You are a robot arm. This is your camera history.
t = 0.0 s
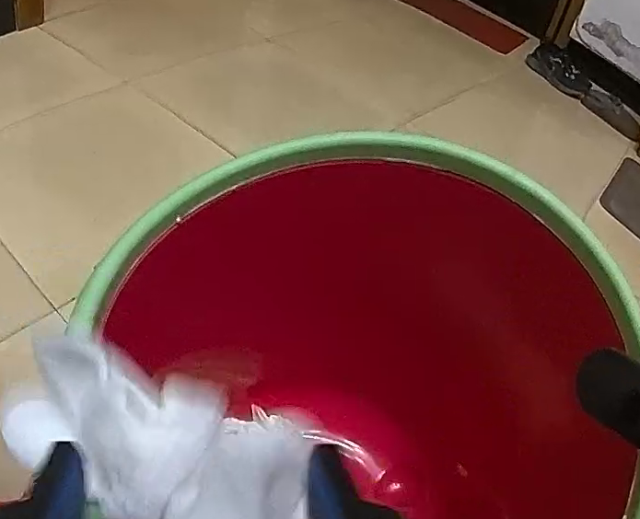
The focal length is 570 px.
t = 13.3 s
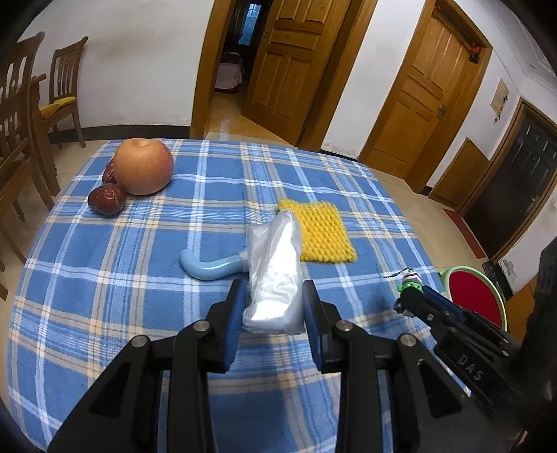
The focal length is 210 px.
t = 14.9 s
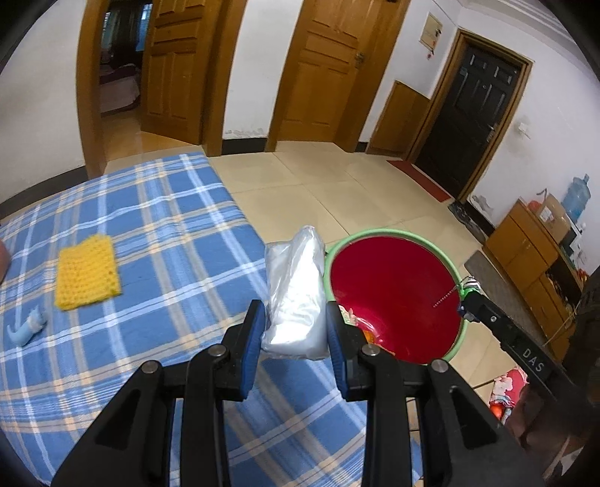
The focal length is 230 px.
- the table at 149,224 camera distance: 0.8 ft.
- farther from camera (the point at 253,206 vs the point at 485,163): The point at 485,163.
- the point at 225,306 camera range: 0.7 ft.
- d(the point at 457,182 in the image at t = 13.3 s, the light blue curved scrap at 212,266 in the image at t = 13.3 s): 9.4 ft.
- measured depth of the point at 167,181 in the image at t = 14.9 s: 1.0 ft.
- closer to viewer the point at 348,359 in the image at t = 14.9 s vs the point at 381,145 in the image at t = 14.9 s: The point at 348,359 in the image at t = 14.9 s.
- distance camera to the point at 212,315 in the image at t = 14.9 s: 0.6 ft.
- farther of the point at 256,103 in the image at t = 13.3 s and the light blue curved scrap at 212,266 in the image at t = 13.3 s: The point at 256,103 in the image at t = 13.3 s.
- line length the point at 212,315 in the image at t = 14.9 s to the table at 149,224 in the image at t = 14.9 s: 0.5 ft.
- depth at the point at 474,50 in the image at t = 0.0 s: 6.6 ft.
